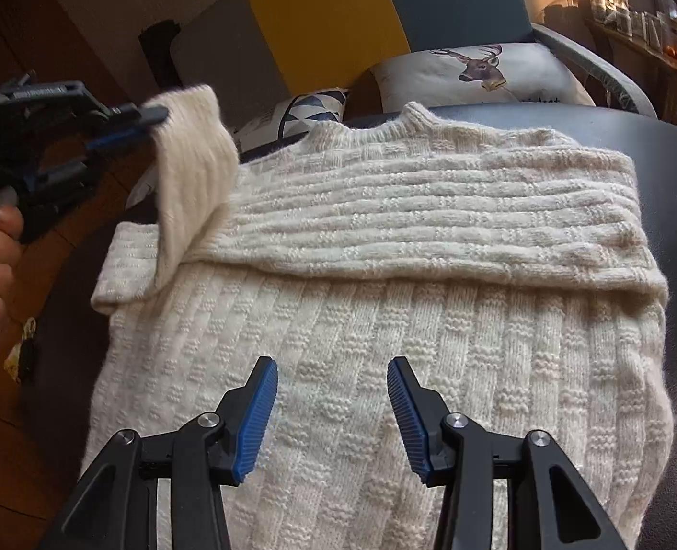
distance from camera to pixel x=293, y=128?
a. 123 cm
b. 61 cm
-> b. 61 cm
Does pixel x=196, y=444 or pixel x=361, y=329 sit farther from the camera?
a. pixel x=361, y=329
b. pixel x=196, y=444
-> a. pixel x=361, y=329
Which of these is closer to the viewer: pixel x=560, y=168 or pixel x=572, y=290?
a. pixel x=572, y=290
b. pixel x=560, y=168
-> a. pixel x=572, y=290
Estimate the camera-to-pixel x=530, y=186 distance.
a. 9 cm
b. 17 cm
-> b. 17 cm
